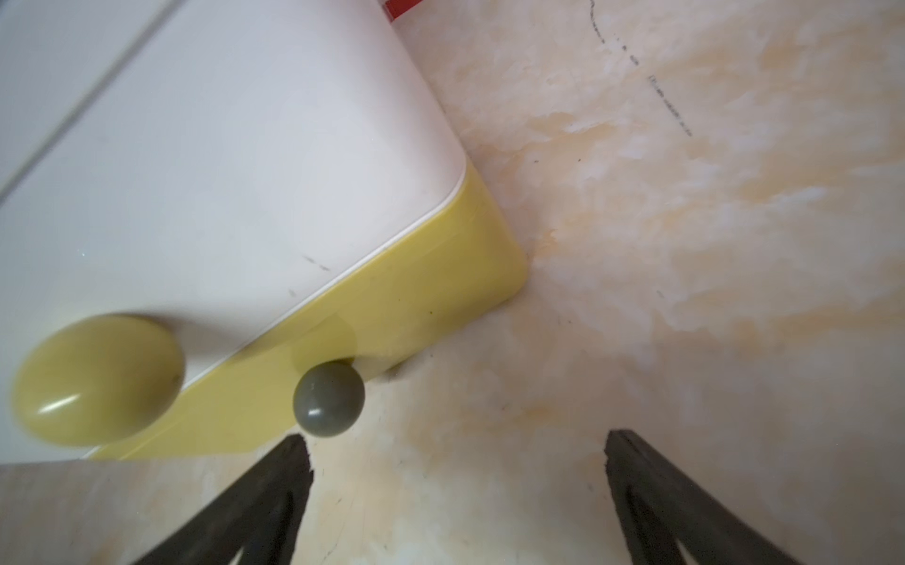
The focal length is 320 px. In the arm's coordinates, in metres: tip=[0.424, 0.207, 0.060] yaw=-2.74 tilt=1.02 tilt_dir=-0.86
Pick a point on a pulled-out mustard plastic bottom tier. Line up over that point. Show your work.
Pulled-out mustard plastic bottom tier: pixel (454, 267)
Spot straight below the gripper: (505, 458)
Offset right in the image ≈ 0.003 m
Offset up in the image ≈ 0.055 m
Image right, in the arm's axes = (cos(yaw), sin(yaw)) = (cos(-2.74), sin(-2.74)) = (-0.920, -0.391)
Image up, in the arm's axes = (-sin(yaw), cos(yaw)) = (0.391, -0.920)
Move = offset right × image right + offset up × image up = 0.003 × (-0.920, -0.391) + 0.055 × (0.391, -0.920) = (0.019, -0.052) m
Target = tip + move = (0.424, 0.207) + (0.019, -0.052) = (0.443, 0.155) m
Distance to move = √(0.019² + (-0.052)²) = 0.055 m
Lined up already (within 0.02 m)? 0.055 ≥ 0.02, so no
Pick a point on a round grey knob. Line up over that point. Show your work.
Round grey knob: pixel (328, 399)
Spot straight below the gripper: (505, 458)
Offset right in the image ≈ -0.057 m
Offset up in the image ≈ 0.019 m
Image right, in the arm's axes = (cos(yaw), sin(yaw)) = (cos(-2.74), sin(-2.74)) = (-0.920, -0.391)
Image up, in the arm's axes = (-sin(yaw), cos(yaw)) = (0.391, -0.920)
Move = offset right × image right + offset up × image up = -0.057 × (-0.920, -0.391) + 0.019 × (0.391, -0.920) = (0.060, 0.005) m
Target = tip + move = (0.424, 0.207) + (0.060, 0.005) = (0.484, 0.212) m
Distance to move = √(0.060² + 0.005²) = 0.060 m
Lined up already (within 0.02 m)? 0.060 ≥ 0.02, so no
